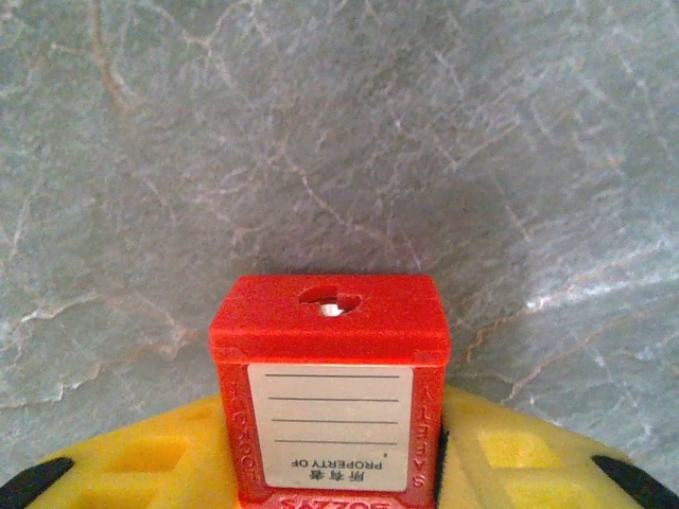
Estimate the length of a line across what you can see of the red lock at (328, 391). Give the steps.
Real span ≈ 3.8 cm
Edges: (221, 391), (441, 391)
Apparent span = 441 - 221 = 220 px
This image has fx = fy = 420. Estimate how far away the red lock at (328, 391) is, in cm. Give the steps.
Depth = focal length * real span / apparent span = 420 * 3.8 / 220 = 7.3 cm
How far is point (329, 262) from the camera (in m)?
0.084
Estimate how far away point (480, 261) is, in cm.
7.9
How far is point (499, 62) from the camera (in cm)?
6.5
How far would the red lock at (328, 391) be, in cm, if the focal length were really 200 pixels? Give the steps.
Depth = focal length * real span / apparent span = 200 * 3.8 / 220 = 3.5 cm
